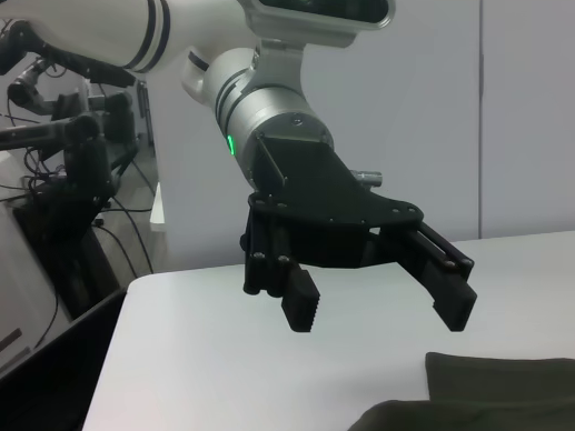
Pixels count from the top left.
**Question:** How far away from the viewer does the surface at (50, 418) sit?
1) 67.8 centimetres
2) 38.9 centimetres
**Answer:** 1

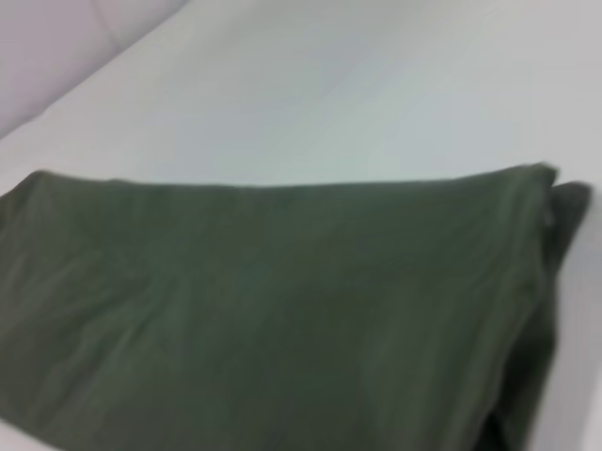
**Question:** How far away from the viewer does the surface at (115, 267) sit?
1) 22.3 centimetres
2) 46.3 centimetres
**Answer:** 2

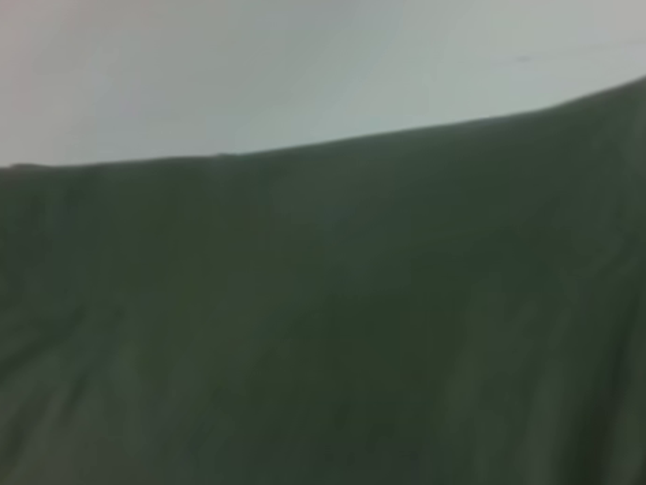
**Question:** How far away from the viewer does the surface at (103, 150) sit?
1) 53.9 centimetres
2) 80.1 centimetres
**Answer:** 1

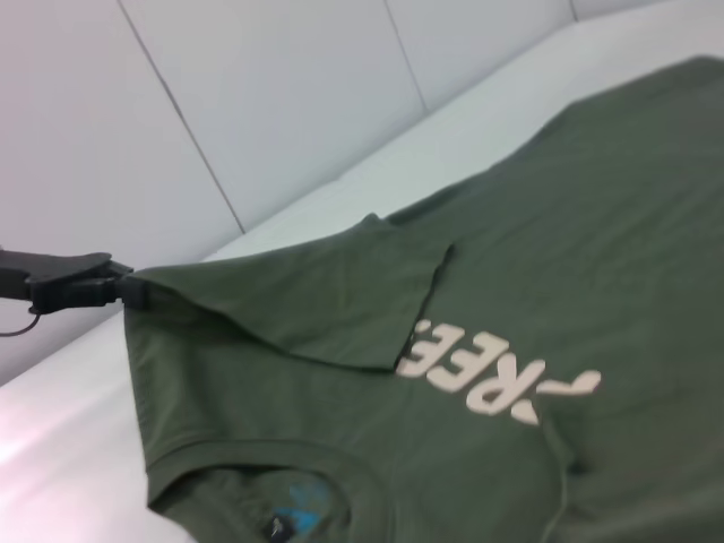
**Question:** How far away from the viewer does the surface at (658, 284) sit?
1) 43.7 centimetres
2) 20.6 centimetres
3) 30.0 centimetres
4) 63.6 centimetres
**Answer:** 1

